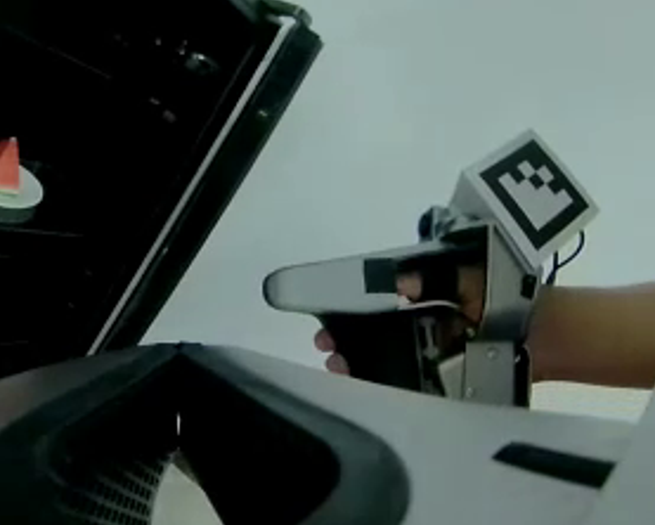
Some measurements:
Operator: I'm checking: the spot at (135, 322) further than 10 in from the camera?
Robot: Yes.
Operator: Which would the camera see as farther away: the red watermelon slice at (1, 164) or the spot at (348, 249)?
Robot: The spot at (348, 249).
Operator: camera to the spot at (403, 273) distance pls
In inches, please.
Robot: About 9 in.
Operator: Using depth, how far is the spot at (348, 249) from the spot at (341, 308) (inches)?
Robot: About 25 in.
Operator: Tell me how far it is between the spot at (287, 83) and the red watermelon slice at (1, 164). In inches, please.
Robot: About 15 in.
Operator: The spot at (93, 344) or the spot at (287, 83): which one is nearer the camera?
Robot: The spot at (287, 83).
